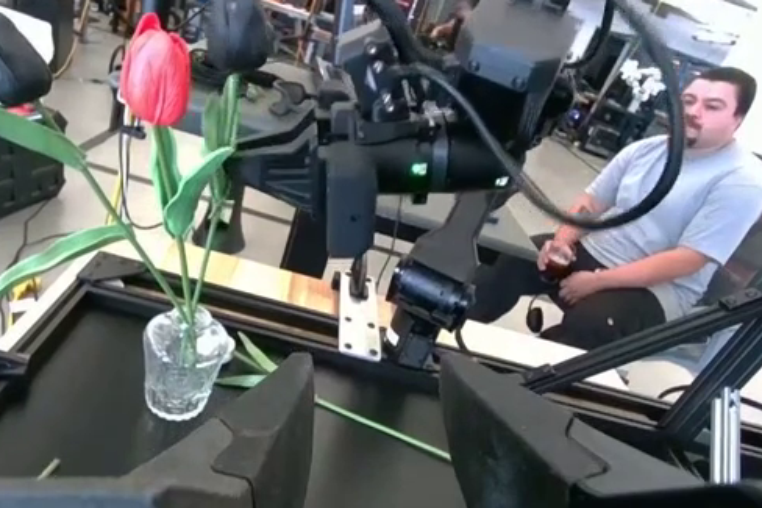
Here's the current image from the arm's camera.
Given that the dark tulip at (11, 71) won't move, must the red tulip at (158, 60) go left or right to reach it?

left

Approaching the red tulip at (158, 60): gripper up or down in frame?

up

